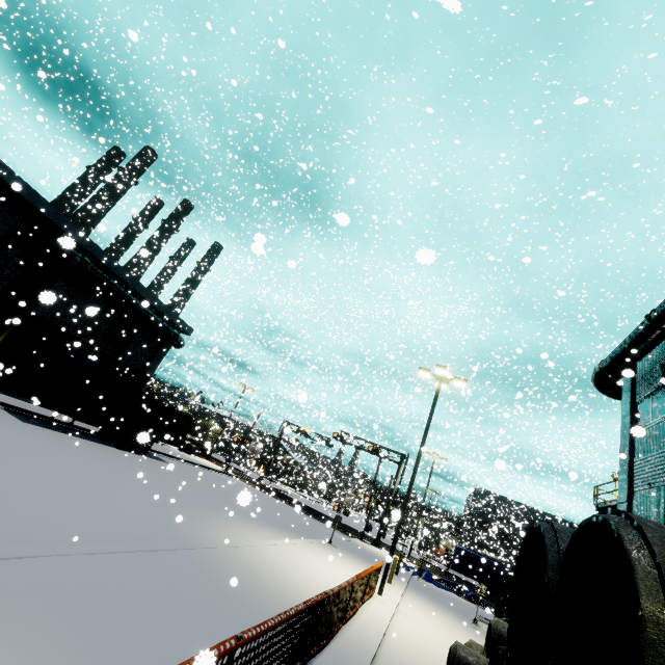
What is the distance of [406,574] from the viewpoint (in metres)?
22.6

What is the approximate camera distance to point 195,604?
6117 millimetres

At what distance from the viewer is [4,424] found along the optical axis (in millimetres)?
14070

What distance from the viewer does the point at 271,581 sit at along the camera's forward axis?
916 cm

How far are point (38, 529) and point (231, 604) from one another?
423cm

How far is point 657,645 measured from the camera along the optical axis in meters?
2.05

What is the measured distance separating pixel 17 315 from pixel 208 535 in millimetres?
19537

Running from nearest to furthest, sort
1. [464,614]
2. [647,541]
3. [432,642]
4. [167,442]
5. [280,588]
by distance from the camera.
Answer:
[647,541]
[280,588]
[432,642]
[464,614]
[167,442]

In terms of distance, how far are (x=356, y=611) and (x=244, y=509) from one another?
1241 centimetres

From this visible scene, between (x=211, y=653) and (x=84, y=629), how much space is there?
4.02 m

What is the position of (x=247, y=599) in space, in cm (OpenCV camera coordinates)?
(-187, 589, 735)

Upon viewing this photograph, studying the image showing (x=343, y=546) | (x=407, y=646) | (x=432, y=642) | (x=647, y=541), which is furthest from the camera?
(x=343, y=546)

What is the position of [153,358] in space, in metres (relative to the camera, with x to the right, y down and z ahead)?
(-16.05, 2.37, 29.78)

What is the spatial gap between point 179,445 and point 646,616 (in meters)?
28.1

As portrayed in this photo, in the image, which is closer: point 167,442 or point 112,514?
point 112,514

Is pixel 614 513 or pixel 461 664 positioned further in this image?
pixel 461 664

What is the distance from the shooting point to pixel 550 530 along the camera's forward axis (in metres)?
4.48

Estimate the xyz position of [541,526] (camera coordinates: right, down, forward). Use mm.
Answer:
(2907, 2691, 4617)

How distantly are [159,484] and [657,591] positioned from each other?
1852 centimetres

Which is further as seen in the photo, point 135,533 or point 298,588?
point 298,588

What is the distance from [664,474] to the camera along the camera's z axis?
1327 centimetres

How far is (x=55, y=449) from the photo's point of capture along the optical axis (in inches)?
545

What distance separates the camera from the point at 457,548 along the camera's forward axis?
95.8ft
